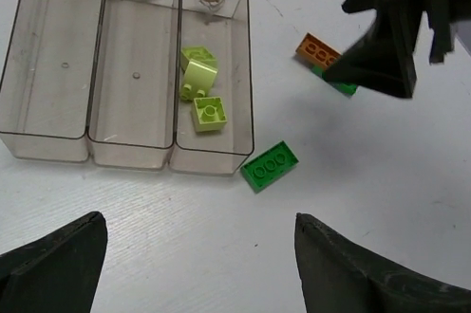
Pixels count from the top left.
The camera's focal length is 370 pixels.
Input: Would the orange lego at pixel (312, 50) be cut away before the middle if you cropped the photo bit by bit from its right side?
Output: yes
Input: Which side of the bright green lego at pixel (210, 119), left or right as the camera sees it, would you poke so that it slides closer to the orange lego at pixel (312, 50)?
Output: left
